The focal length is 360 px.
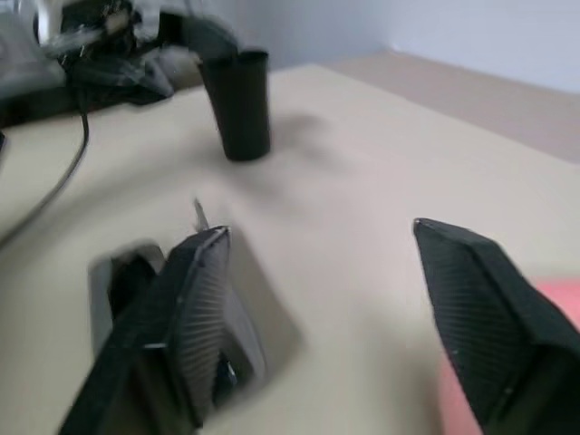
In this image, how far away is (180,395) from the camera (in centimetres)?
6.5

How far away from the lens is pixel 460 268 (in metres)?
0.07

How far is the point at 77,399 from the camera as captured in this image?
0.06 meters

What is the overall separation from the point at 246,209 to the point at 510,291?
298 millimetres

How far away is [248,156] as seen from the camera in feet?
1.42

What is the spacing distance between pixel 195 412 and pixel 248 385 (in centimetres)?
15.0

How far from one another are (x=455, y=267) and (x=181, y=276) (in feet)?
0.19

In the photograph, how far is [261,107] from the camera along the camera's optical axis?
405mm

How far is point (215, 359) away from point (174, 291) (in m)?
0.02

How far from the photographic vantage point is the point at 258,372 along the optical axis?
0.698 feet

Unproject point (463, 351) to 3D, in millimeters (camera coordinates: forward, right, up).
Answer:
(74, 36, -28)

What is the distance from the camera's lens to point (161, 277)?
0.233 ft

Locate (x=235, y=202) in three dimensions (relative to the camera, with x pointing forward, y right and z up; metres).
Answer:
(0.364, -0.053, 0.014)

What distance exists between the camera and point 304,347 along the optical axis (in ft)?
0.74

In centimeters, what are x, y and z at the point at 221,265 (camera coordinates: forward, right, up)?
(8.8, -1.6, -1.2)

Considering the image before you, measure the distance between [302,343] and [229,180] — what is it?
22.7cm

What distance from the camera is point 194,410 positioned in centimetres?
6.8

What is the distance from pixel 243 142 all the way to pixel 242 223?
0.13 metres
